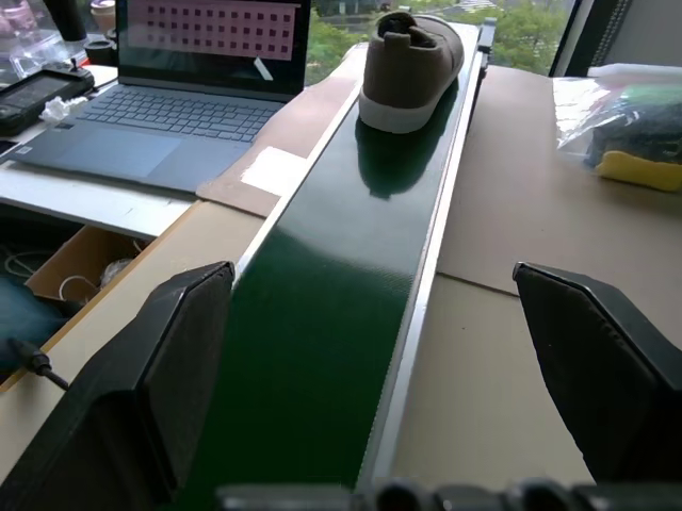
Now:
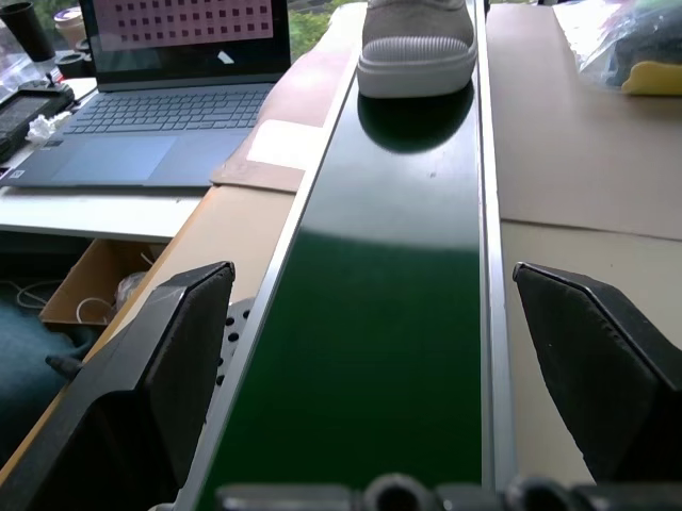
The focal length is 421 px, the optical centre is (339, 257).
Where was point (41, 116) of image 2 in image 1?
[58, 98]
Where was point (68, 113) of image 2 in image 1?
[85, 99]
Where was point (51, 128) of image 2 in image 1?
[66, 110]
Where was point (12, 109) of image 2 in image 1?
[32, 86]
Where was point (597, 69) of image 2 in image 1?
[573, 149]
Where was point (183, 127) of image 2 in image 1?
[190, 131]
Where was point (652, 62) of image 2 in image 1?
[623, 152]
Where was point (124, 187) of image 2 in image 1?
[121, 181]
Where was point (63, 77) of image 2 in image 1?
[88, 61]
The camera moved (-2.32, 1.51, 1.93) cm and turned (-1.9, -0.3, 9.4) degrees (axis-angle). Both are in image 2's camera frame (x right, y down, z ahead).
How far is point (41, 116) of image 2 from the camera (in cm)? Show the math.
Same point in image 1: (58, 98)
Lens distortion: small
Without the rotation = (58, 98) rotated by (1.9, 0.3, -9.4) degrees = (35, 131)
Shift in y = 131 - 116 = 15 px
Pixels from centre = 131 - 257 = -126 px
Depth = (focal length * move down - pixels from centre * move ahead) / shift = (421 * 1.51 - (-126) * 1.93) / 15 = (635.71 - (-243.18)) / 15 = 878.89 / 15 = 58.6 cm
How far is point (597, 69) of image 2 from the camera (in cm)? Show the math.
Same point in image 1: (573, 149)
Lens distortion: small
Without the rotation = (573, 149) rotated by (1.9, 0.3, -9.4) degrees = (556, 96)
Shift in x = 556 - 597 = -41 px
Pixels from centre = 556 - 339 = 217 px
Depth = (focal length * move right - pixels from centre * move ahead) / shift = (421 * (-2.32) - 217 * 1.93) / (-41) = (-976.72 - 418.81) / (-41) = -1395.53 / (-41) = 34.0 cm
